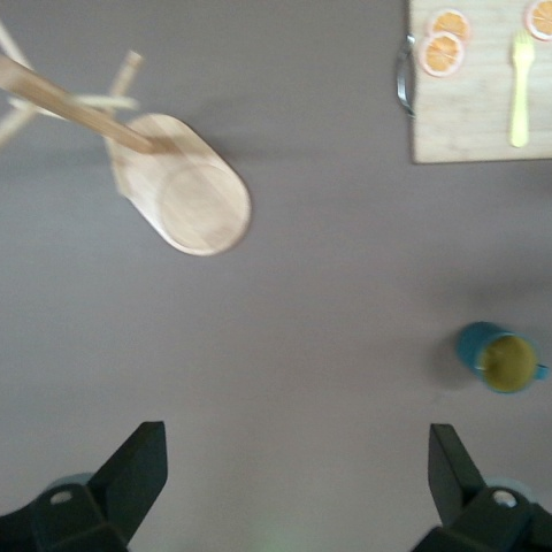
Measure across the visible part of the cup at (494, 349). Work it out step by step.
Real size ~ 11.7 cm
Edge pixels: (468, 325), (530, 383)
Size in pixels = sqrt((530 - 468)**2 + (383 - 325)**2) = 85 px
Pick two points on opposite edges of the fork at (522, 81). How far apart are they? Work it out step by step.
Real size ~ 15.8 cm
Edge pixels: (521, 146), (524, 30)
Size in pixels = sqrt((524 - 521)**2 + (146 - 30)**2) = 116 px
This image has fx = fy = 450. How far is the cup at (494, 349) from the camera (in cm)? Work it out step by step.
Distance from the camera = focal length * real size / size in pixels = 450 * 11.7 / 85 = 61.9 cm
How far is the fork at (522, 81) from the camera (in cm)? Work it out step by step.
Distance from the camera = focal length * real size / size in pixels = 450 * 15.8 / 116 = 61.3 cm
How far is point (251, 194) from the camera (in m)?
0.642
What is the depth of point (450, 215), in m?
0.653
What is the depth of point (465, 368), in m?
0.677
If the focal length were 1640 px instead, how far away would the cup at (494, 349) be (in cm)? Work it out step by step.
Distance from the camera = focal length * real size / size in pixels = 1640 * 11.7 / 85 = 225.7 cm
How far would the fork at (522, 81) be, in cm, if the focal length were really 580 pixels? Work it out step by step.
Distance from the camera = focal length * real size / size in pixels = 580 * 15.8 / 116 = 79.0 cm
